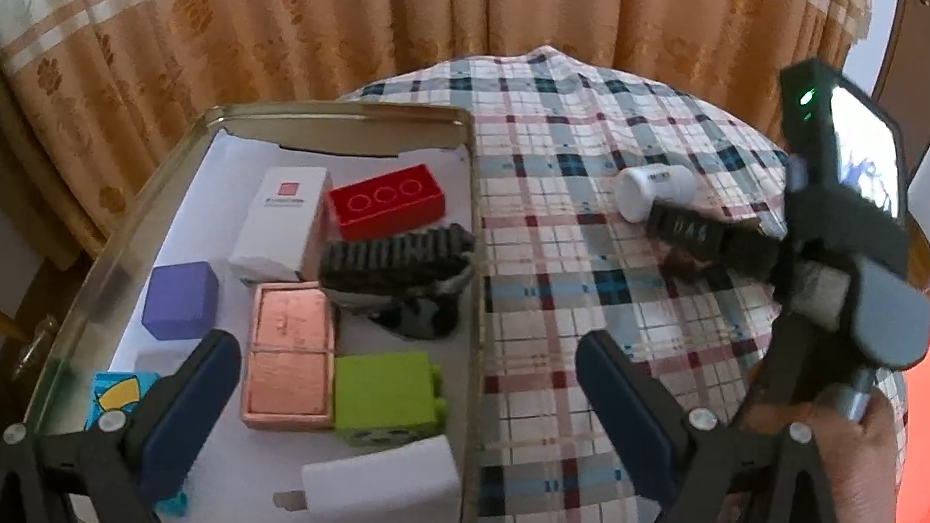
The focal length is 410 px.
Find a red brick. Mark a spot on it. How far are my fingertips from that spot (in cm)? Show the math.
Where the fingertips would meet: at (405, 324), depth ~ 13.1 cm
Red brick: at (387, 200), depth ~ 23.5 cm
Forward = object depth - fingertip depth = 23.5 - 13.1 = 10.4 cm
Right of the fingertips ~ -1.1 cm
Down from the fingertips ~ -4.5 cm
Straight-line distance = sqrt(forward**2 + right**2 + down**2) = sqrt(10.4**2 + (-1.1)**2 + (-4.5)**2) = 11.4 cm
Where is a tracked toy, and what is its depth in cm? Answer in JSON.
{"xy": [399, 263], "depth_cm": 17.5}
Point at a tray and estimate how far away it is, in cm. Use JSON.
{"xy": [472, 190], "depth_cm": 21.6}
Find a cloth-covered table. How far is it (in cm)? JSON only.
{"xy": [558, 309], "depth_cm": 20.7}
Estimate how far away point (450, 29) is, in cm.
52.7
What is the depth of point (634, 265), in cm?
22.0
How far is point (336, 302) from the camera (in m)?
0.186
